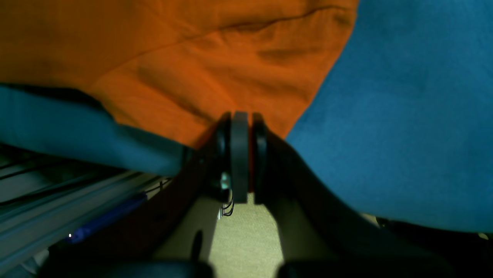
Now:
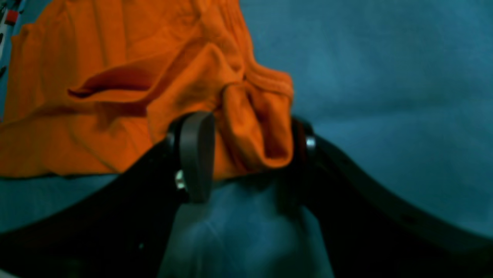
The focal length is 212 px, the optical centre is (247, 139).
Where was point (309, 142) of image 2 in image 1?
moved
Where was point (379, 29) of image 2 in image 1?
out of view
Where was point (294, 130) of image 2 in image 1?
on the gripper
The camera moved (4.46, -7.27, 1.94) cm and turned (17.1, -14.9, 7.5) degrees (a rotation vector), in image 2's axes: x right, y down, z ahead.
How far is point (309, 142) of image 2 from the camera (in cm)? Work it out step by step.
Same point in image 1: it moved, so can't triangulate
Estimated depth ≈ 8.3 cm
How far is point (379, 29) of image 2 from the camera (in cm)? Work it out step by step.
Same point in image 1: out of view, so can't triangulate
Estimated depth ≈ 10.7 cm
